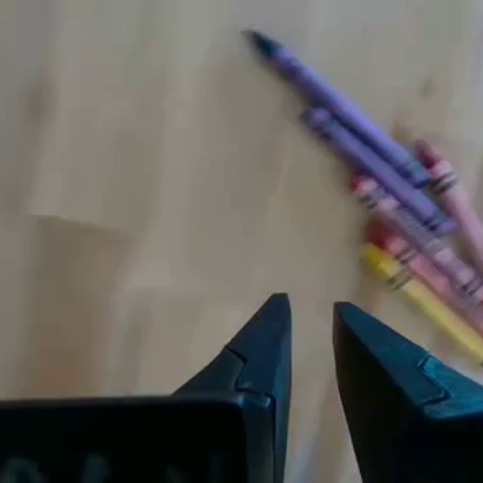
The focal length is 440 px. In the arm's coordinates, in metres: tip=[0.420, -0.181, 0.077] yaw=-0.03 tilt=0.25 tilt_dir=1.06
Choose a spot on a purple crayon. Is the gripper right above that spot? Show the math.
Purple crayon: at (322, 122)
Going straight down, the gripper lands at: (284, 259)
Gap right in the picture ≈ 0.015 m
Gap up in the picture ≈ 0.056 m
Picture right, in the arm's axes = (cos(yaw), sin(yaw)) = (cos(-0.03), sin(-0.03)) = (1.000, -0.030)
Picture up, in the arm's axes = (-sin(yaw), cos(yaw)) = (0.030, 1.000)
Move = gap right × picture right + gap up × picture up = 0.015 × (1.000, -0.030) + 0.056 × (0.030, 1.000) = (0.017, 0.056) m
Target = tip + move = (0.420, -0.181) + (0.017, 0.056) = (0.437, -0.125) m
Length of the move = √(0.017² + 0.056²) = 0.059 m
Lined up (within 0.02 m)? 0.059 ≥ 0.02, so no
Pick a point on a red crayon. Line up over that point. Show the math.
Red crayon: at (451, 193)
Going straight down, the gripper lands at: (284, 259)
Gap right in the picture ≈ 0.073 m
Gap up in the picture ≈ 0.028 m
Picture right, in the arm's axes = (cos(yaw), sin(yaw)) = (cos(-0.03), sin(-0.03)) = (1.000, -0.030)
Picture up, in the arm's axes = (-sin(yaw), cos(yaw)) = (0.030, 1.000)
Move = gap right × picture right + gap up × picture up = 0.073 × (1.000, -0.030) + 0.028 × (0.030, 1.000) = (0.074, 0.026) m
Target = tip + move = (0.420, -0.181) + (0.074, 0.026) = (0.494, -0.155) m
Length of the move = √(0.074² + 0.026²) = 0.078 m
Lined up before moving (within 0.02 m)? 0.078 ≥ 0.02, so no
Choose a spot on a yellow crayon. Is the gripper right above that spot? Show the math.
Yellow crayon: at (385, 267)
Going straight down, the gripper lands at: (284, 259)
Gap right in the picture ≈ 0.044 m
Gap up in the picture ≈ -0.004 m
Picture right, in the arm's axes = (cos(yaw), sin(yaw)) = (cos(-0.03), sin(-0.03)) = (1.000, -0.030)
Picture up, in the arm's axes = (-sin(yaw), cos(yaw)) = (0.030, 1.000)
Move = gap right × picture right + gap up × picture up = 0.044 × (1.000, -0.030) + (-0.004) × (0.030, 1.000) = (0.044, -0.005) m
Target = tip + move = (0.420, -0.181) + (0.044, -0.005) = (0.464, -0.186) m
Length of the move = √(0.044² + (-0.005)²) = 0.044 m
Lined up (within 0.02 m)? 0.044 ≥ 0.02, so no
